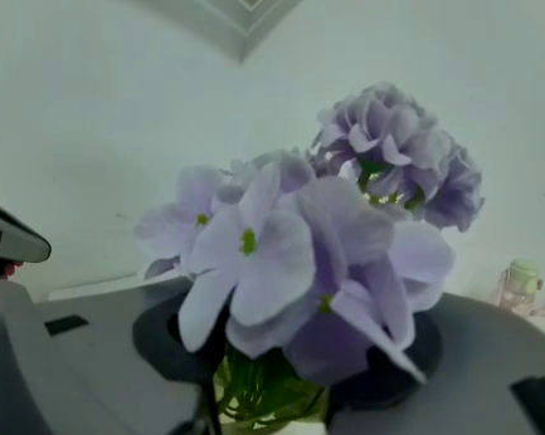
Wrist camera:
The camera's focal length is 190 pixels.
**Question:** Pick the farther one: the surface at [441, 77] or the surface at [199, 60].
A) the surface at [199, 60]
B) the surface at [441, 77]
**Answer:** A)

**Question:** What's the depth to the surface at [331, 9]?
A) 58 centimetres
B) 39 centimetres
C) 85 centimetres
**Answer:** B)

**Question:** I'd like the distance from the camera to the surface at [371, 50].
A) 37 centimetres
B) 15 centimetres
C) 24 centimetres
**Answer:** A)

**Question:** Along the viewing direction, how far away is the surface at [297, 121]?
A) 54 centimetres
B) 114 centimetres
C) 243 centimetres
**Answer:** A)

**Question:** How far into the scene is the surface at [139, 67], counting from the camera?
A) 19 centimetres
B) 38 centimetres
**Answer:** B)

